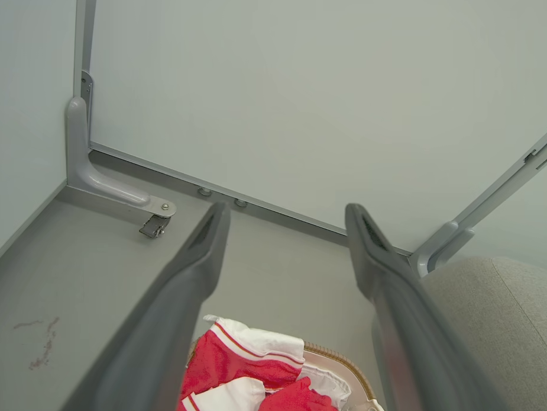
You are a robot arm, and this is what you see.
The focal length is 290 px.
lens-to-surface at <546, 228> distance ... 31.9 inches
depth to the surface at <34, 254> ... 20.0 inches
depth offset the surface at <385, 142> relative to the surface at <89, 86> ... 3.4 inches
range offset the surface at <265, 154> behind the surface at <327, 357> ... 8.4 inches
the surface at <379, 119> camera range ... 23.8 inches
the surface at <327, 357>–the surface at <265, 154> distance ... 16.7 inches
